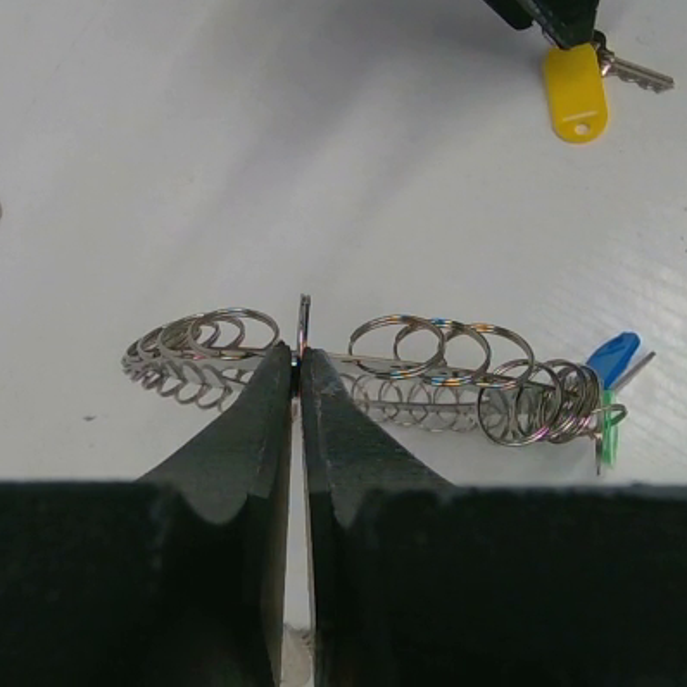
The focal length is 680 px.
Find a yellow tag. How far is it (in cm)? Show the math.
Position in the image: (573, 81)
Opposite edges: (548, 99), (604, 89)
Apparent size = √((604 - 548)² + (99 - 89)²) = 57 px
Physical size ≈ 2.3 cm
Depth = focal length × physical size / apparent size = 680 × 2.3 / 57 = 27.4 cm
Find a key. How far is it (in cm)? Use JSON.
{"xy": [623, 69], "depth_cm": 28.9}
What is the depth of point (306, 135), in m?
0.342
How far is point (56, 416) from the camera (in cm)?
35.5
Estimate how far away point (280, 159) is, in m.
0.344
